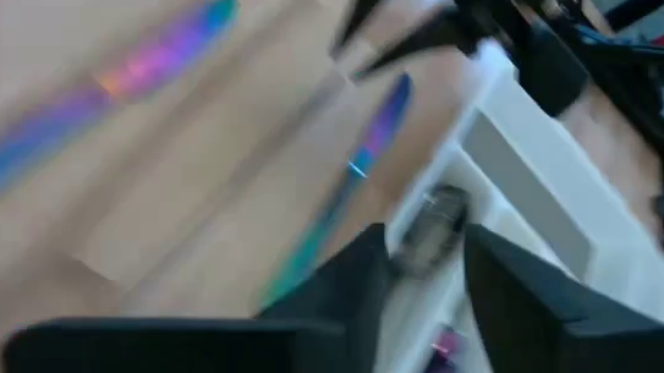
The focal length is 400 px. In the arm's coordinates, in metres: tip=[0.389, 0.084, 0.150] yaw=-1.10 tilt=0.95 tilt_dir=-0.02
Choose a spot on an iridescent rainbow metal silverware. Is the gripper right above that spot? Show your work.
Iridescent rainbow metal silverware: at (127, 81)
Spot straight below the gripper: (255, 302)
Error right in the picture ≈ -0.088 m
Error up in the picture ≈ 0.108 m
Picture right, in the arm's axes = (cos(yaw), sin(yaw)) = (cos(-1.10), sin(-1.10)) = (0.454, -0.891)
Picture up, in the arm's axes = (-sin(yaw), cos(yaw)) = (0.891, 0.454)
Move = error right × picture right + error up × picture up = -0.088 × (0.454, -0.891) + 0.108 × (0.891, 0.454) = (0.056, 0.127) m
Target = tip + move = (0.389, 0.084) + (0.056, 0.127) = (0.445, 0.211) m
Length of the move = √(0.056² + 0.127²) = 0.139 m
Lined up (within 0.02 m)? 0.139 ≥ 0.02, so no
